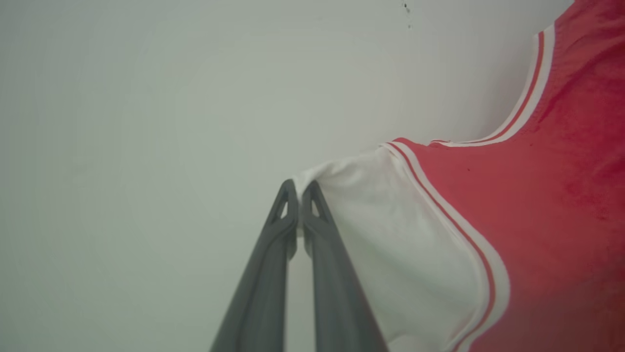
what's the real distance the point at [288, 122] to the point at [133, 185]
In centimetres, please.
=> 15.9 cm
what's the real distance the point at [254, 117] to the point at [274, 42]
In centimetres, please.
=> 7.5 cm
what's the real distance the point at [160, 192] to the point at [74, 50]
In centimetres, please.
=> 15.0 cm
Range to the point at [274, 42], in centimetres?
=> 22.9 cm
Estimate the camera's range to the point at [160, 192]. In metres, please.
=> 0.225 m
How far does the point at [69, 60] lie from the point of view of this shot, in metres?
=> 0.204 m
